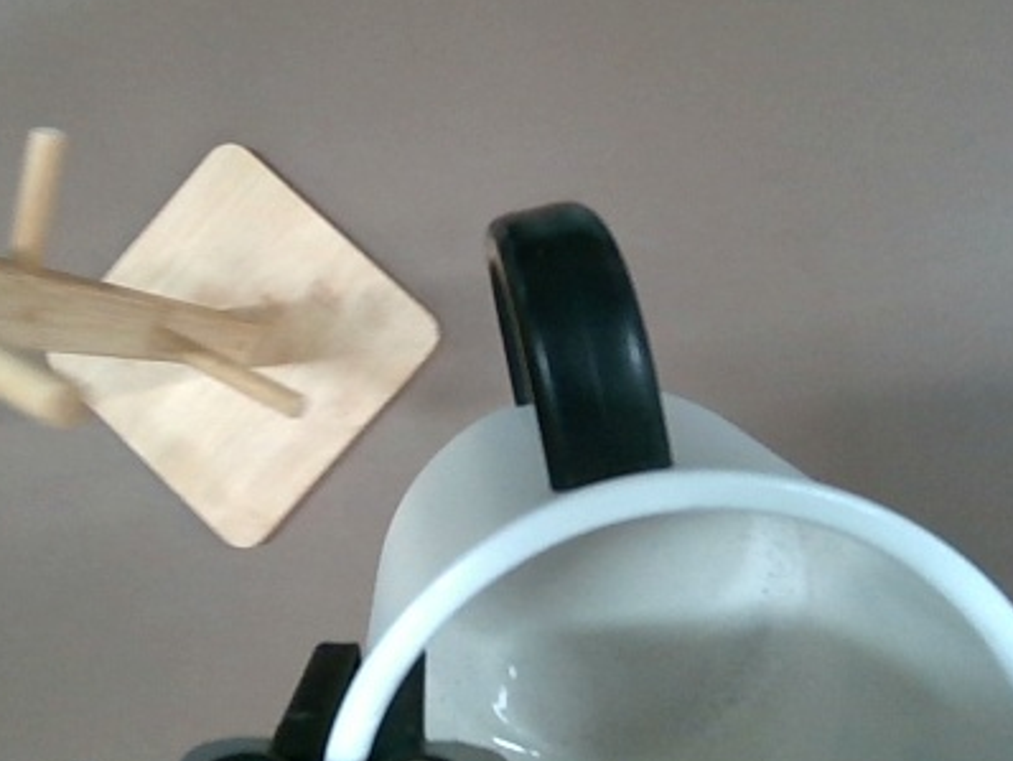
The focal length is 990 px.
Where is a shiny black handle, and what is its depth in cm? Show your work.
Pixel: (563, 293)
Endpoints: (544, 206), (606, 477)
Span in the image = sqrt((606 - 544)^2 + (477 - 206)^2) = 278 px
Actual span ≈ 3.8 cm
Distance = focal length * actual span / span in the image = 990 * 3.8 / 278 = 13.5 cm
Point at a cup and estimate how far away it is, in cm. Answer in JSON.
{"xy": [637, 604], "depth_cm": 20.1}
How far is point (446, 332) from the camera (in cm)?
51.8
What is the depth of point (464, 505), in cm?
14.6
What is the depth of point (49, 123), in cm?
55.9
